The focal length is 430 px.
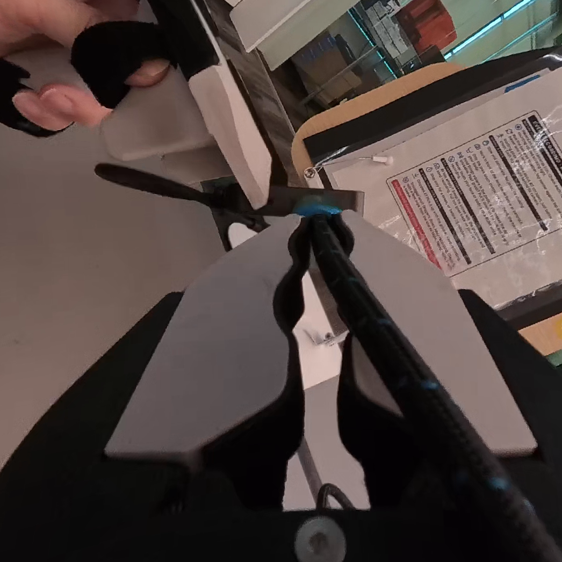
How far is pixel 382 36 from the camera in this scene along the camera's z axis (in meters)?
3.219

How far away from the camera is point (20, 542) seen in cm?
6.1

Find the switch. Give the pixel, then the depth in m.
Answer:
(330, 197), 0.177 m

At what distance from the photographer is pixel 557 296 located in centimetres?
39.9

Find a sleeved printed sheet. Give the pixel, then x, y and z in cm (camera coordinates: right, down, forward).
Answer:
(509, 174), at (24.6, -11.6, 42.6)

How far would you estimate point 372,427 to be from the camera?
7.1cm

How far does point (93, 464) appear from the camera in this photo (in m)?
0.069

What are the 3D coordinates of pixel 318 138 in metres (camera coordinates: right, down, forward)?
(0.049, -0.171, 0.490)

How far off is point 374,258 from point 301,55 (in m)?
4.127

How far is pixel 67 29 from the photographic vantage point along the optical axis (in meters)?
0.174

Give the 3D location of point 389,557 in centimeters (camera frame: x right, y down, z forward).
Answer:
(1.3, 3.1, 5.1)

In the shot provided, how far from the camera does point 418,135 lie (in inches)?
18.16

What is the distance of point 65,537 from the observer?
0.061 metres

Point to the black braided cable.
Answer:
(397, 353)
